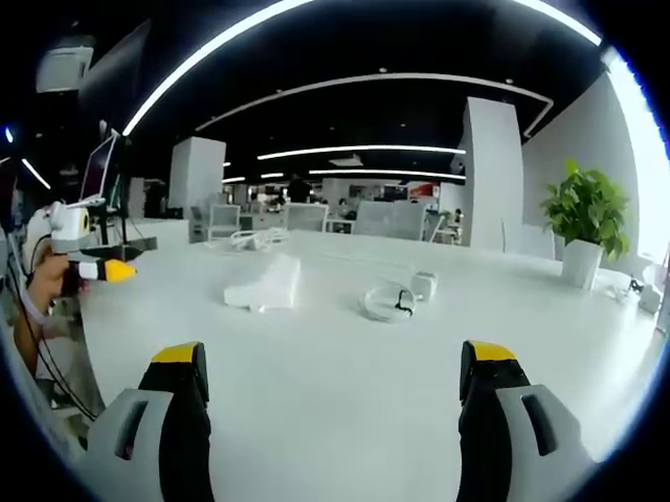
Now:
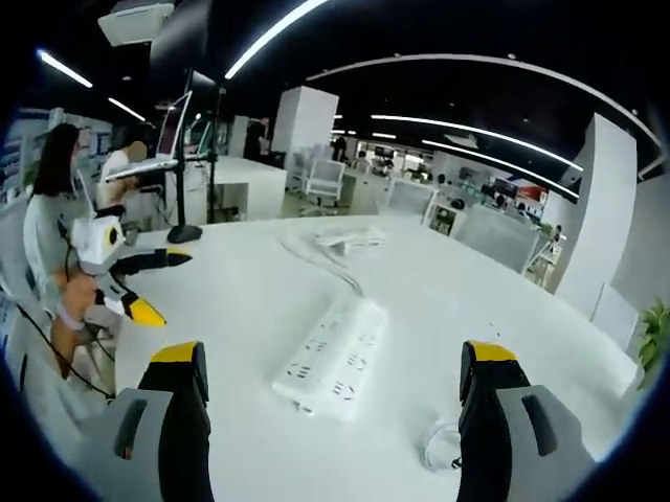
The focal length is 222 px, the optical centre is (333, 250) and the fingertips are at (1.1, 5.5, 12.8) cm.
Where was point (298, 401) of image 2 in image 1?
[248, 304]
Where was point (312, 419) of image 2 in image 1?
[263, 313]
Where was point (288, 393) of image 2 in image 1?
[238, 298]
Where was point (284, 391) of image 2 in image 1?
[235, 297]
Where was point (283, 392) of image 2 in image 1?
[234, 301]
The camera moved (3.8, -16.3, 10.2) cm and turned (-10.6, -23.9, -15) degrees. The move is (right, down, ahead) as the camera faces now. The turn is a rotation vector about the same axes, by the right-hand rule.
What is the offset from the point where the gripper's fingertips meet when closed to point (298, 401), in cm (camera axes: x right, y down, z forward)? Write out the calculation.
Same point in image 1: (248, 304)
Lens distortion: too large to triangulate
Depth ≈ 20.0 cm
Right of the camera ≈ -3.8 cm
Down from the camera ≈ 16.5 cm
Offset = (right, down, depth) − fingertips = (-3.8, 16.5, 20.0) − (1.1, 5.5, 12.8) = (-4.9, 11.0, 7.2) cm
Between the fingers? no
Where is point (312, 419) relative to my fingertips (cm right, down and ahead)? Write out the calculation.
Same point in image 1: (263, 313)
Lens distortion: too large to triangulate
Depth ≈ 18.6 cm
Right of the camera ≈ -2.3 cm
Down from the camera ≈ 18.2 cm
Offset = (right, down, depth) − fingertips = (-2.3, 18.2, 18.6) − (1.1, 5.5, 12.8) = (-3.4, 12.7, 5.8) cm
Between the fingers? no
